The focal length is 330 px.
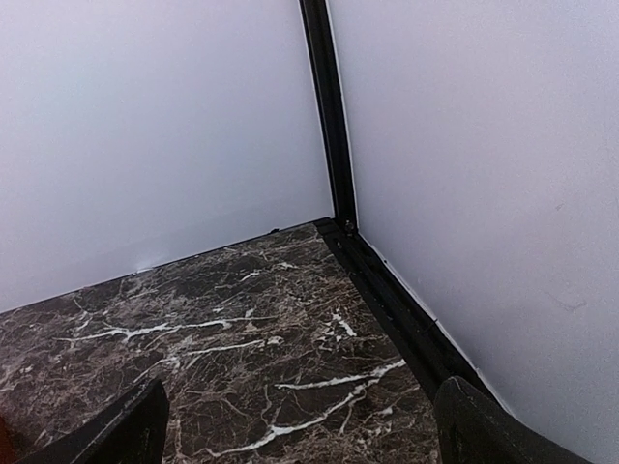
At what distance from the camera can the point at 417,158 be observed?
1.048 feet

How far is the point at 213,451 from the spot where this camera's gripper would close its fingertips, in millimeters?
194

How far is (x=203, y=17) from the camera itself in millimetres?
379

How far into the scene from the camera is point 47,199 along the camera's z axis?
42.0cm

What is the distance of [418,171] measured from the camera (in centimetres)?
32.4

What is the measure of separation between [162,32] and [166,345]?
0.407m

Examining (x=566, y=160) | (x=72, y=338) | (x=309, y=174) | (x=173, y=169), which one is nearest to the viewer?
(x=566, y=160)

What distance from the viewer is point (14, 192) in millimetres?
396

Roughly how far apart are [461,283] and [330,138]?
294 mm

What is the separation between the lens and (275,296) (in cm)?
38.6

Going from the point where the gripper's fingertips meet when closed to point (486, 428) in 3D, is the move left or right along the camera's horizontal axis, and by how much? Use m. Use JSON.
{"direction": "right", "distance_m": 0.047}

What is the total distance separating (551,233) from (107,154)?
526 mm

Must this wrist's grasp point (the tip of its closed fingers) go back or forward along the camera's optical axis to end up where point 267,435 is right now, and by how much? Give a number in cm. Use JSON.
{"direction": "forward", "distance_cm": 13.8}

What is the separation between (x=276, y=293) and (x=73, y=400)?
0.897 ft

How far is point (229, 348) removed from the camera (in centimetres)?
32.4

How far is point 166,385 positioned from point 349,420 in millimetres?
181

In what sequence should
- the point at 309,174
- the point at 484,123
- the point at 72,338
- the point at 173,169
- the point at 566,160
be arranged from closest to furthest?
the point at 566,160
the point at 484,123
the point at 72,338
the point at 173,169
the point at 309,174

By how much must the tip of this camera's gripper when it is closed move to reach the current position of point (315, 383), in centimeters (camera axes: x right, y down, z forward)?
(1.3, 8.0, 17.8)

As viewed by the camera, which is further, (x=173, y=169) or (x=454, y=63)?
(x=173, y=169)

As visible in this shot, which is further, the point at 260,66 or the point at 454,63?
the point at 260,66

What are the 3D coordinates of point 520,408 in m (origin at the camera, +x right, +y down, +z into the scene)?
(0.195, 0.155, 0.220)

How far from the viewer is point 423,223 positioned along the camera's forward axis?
34.6 cm

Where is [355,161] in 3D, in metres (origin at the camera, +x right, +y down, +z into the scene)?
(0.083, -0.107, 0.490)

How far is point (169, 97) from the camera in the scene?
16.44 inches

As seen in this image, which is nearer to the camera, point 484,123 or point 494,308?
point 484,123

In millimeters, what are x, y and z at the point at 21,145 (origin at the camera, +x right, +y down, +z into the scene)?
(-429, -134, 373)

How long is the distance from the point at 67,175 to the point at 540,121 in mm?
566
